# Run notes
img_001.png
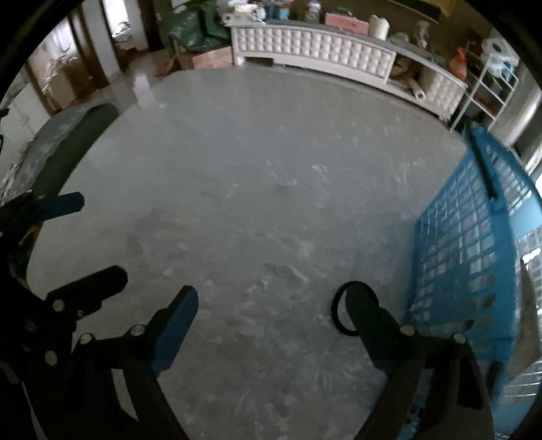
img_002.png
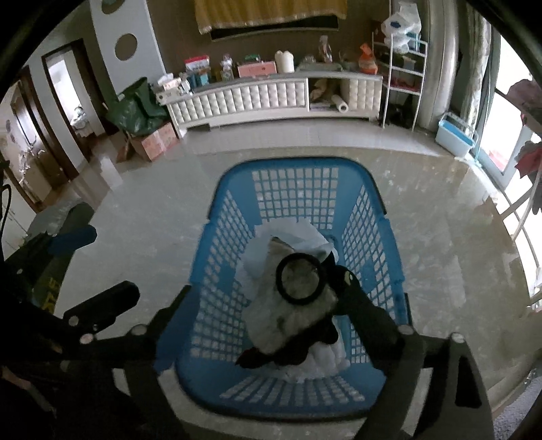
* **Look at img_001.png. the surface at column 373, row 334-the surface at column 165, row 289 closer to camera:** the surface at column 373, row 334
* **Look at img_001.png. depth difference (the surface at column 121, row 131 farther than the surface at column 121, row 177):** 1.9 in
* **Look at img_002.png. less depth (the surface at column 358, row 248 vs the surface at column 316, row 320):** the surface at column 316, row 320
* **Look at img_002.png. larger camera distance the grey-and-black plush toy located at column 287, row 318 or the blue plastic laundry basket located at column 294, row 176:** the blue plastic laundry basket
